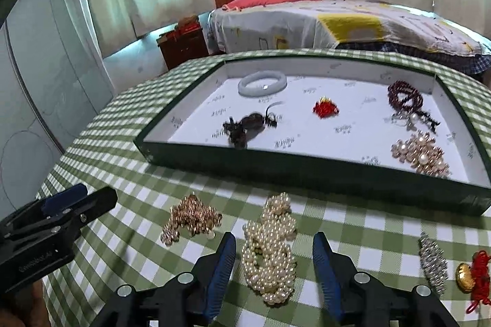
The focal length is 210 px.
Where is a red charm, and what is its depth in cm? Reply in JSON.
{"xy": [325, 108], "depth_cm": 20.7}
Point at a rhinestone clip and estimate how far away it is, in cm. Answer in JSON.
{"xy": [434, 263], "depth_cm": 10.0}
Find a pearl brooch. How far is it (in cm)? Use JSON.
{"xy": [421, 154], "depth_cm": 14.9}
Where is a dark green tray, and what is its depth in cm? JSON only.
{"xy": [309, 173], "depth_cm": 14.0}
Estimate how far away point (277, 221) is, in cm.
13.3
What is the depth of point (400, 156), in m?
0.159
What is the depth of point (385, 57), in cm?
36.4
